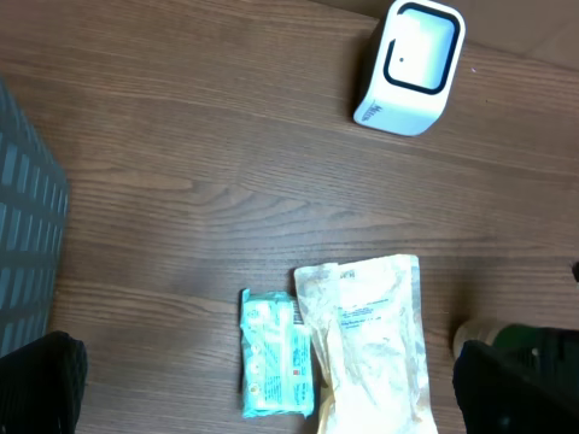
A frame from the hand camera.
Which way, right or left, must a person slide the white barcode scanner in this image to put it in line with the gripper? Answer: Left.
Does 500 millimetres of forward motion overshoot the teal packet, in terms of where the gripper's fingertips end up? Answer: Yes.
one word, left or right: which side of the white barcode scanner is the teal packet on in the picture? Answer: Left.
